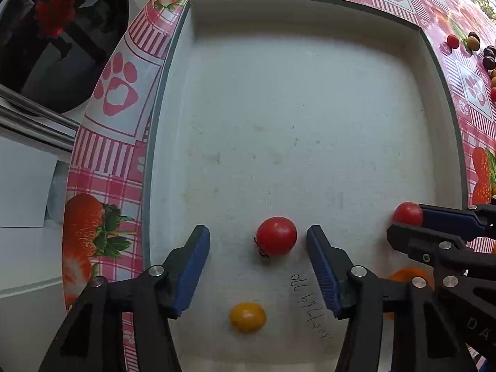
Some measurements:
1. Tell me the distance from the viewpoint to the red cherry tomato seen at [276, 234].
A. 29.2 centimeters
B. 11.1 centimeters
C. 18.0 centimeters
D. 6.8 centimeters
B
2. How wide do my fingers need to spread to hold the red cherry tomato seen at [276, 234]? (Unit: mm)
23 millimeters.
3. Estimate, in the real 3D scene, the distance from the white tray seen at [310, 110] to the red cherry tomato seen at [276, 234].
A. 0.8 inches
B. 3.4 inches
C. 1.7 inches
B
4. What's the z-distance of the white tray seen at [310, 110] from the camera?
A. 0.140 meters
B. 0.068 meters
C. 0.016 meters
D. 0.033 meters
A
